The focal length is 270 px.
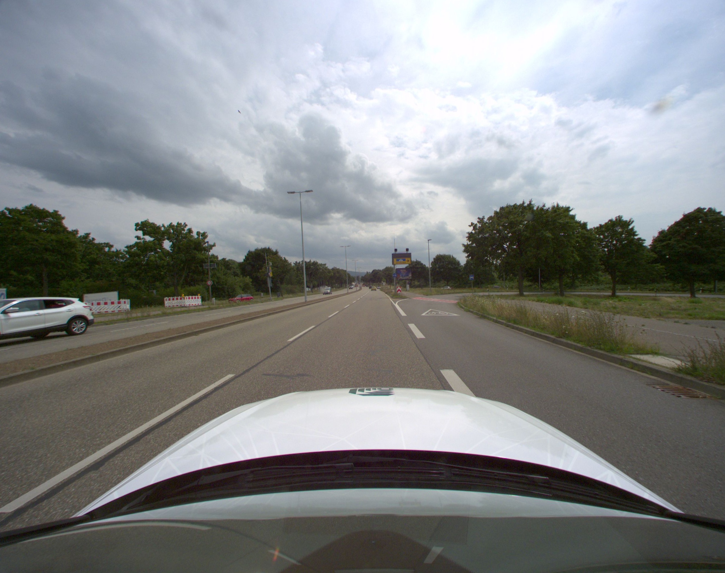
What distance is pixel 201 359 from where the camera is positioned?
5881mm

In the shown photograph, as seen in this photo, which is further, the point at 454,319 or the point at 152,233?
the point at 152,233

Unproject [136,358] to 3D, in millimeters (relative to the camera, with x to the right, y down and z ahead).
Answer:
(-5210, 1636, 6113)

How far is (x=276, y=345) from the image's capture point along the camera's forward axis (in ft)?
23.7

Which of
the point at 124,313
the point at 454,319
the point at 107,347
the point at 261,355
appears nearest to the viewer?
the point at 261,355

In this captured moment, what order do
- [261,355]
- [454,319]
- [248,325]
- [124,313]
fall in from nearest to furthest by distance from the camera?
[261,355], [248,325], [454,319], [124,313]

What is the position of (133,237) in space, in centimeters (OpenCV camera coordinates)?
(-3095, -620, 3581)

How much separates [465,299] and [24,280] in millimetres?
55039

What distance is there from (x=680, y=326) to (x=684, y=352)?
5.45 metres

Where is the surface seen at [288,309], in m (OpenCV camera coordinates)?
(-5.23, 1.58, 17.90)

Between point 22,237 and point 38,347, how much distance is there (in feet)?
104

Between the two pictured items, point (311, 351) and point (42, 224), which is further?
point (42, 224)

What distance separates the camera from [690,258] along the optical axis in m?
42.2

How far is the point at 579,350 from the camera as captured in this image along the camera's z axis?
20.2 ft

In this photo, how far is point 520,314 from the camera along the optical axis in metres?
9.96

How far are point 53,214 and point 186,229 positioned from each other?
12554mm

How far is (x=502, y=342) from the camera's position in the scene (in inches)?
280

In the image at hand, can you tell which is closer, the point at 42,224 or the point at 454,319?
the point at 454,319

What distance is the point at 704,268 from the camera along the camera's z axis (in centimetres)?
3904

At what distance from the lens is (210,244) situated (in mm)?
39728

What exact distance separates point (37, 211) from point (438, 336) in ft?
145

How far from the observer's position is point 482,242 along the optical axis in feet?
122

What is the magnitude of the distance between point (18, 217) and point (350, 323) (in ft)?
129
